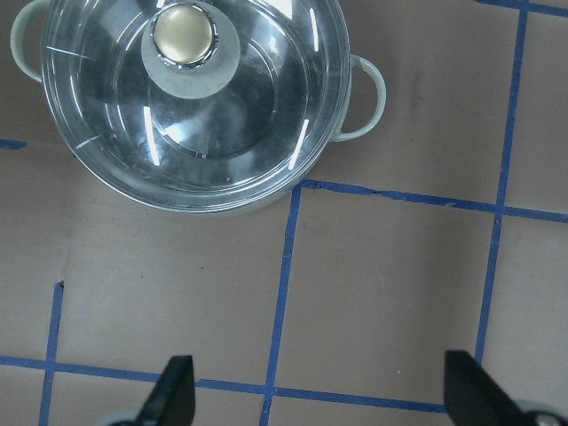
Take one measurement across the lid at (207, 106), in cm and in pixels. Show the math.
Physical span ≈ 23.1 cm
Endpoints: (51, 106), (343, 106)
Apparent span = 343 - 51 = 292 px
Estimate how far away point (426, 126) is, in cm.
47.0
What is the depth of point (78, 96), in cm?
33.4
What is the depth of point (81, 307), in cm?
45.4
